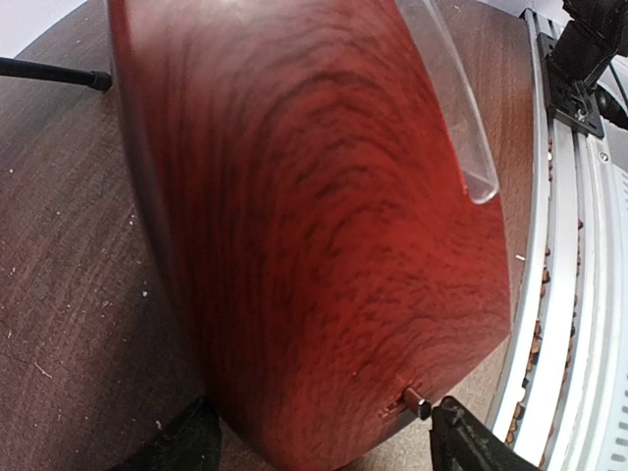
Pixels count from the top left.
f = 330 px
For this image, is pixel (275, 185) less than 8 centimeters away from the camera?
yes
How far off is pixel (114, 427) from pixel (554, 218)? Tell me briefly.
Straight line: 31.0 centimeters.
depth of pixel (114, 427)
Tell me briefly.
13.5 centimeters.
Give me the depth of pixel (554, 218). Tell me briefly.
About 19.8 centimeters from the camera.
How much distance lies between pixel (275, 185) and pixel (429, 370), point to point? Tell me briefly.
Just about 7.1 centimeters.
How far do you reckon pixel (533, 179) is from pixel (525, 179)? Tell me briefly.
approx 0.8 centimeters
